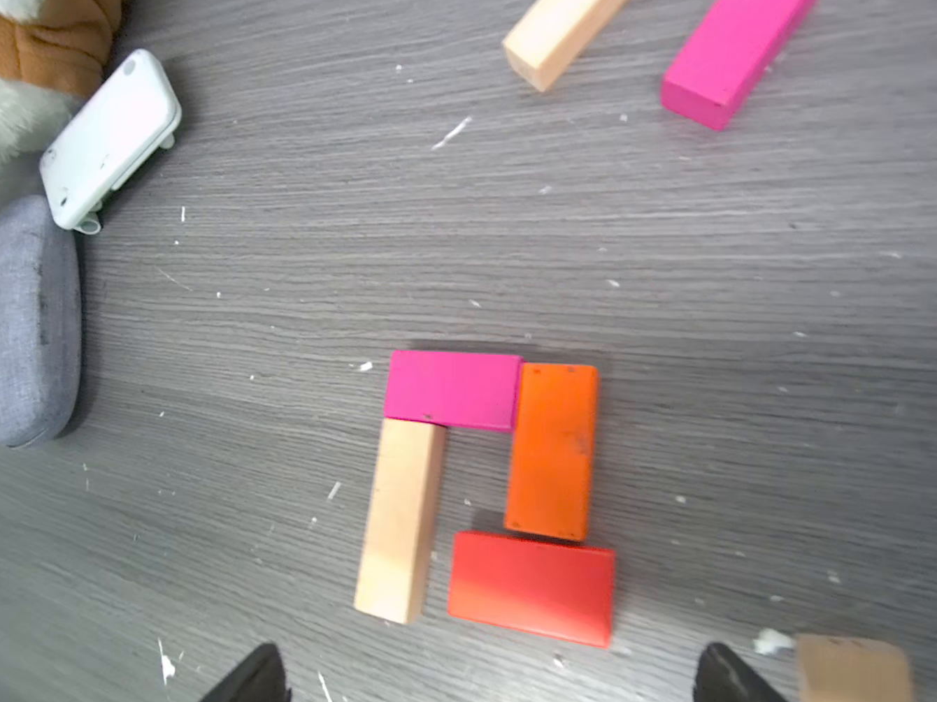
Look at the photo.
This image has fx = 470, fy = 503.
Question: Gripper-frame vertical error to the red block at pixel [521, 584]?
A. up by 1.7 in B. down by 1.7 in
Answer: B.

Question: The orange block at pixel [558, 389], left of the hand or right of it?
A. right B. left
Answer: A.

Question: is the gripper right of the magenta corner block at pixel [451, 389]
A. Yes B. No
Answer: A.

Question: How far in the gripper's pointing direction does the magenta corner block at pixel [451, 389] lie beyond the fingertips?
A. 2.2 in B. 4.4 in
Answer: B.

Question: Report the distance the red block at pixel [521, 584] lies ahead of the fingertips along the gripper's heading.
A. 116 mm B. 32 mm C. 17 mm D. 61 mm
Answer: D.

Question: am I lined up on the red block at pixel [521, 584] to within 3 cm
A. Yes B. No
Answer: B.

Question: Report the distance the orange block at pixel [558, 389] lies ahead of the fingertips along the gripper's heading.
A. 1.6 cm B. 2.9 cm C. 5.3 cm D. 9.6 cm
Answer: D.

